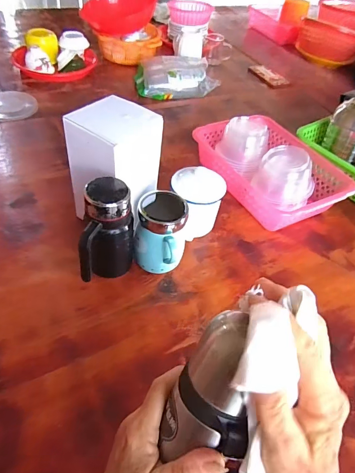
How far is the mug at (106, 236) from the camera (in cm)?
51.2
